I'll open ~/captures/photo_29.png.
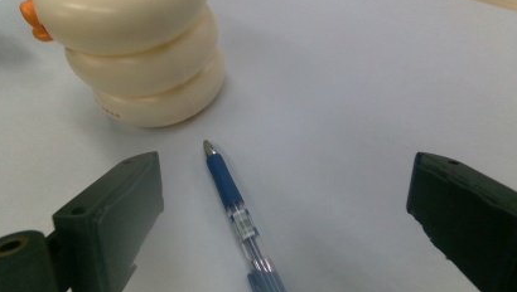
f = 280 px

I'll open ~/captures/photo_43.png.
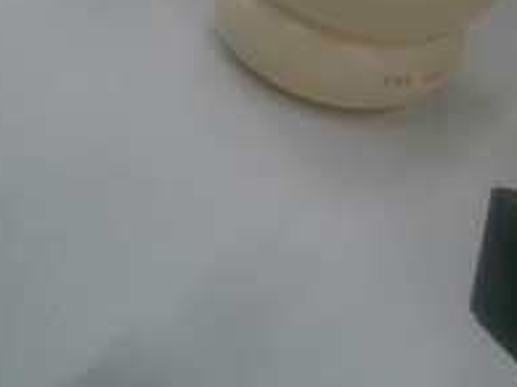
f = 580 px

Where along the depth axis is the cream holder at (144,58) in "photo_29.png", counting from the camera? About 15.9 centimeters
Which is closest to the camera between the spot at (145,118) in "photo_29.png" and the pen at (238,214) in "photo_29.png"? The pen at (238,214) in "photo_29.png"
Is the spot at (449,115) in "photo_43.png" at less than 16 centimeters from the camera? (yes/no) No
